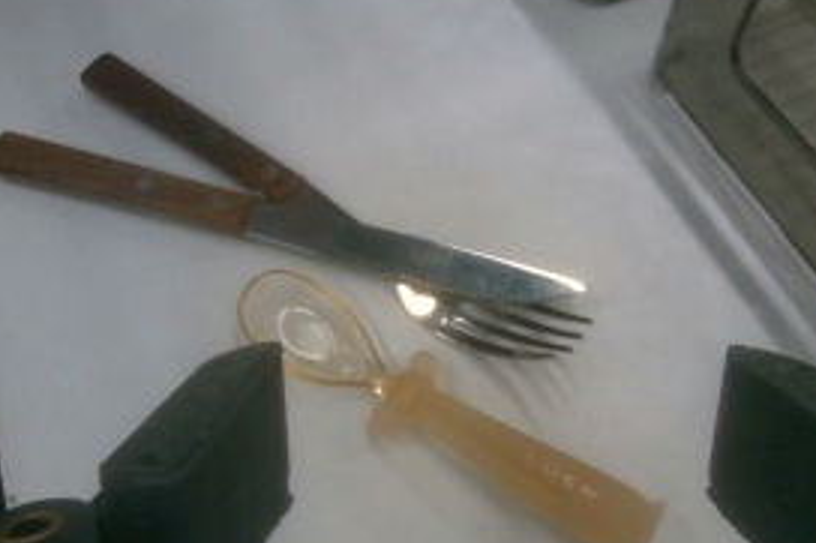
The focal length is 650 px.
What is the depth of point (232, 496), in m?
0.077
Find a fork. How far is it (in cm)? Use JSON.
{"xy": [505, 331], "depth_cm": 19.4}
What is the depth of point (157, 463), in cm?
6.8
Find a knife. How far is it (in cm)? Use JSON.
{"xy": [298, 220], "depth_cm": 20.7}
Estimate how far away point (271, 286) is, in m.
0.206
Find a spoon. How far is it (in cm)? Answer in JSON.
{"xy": [298, 316], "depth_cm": 20.2}
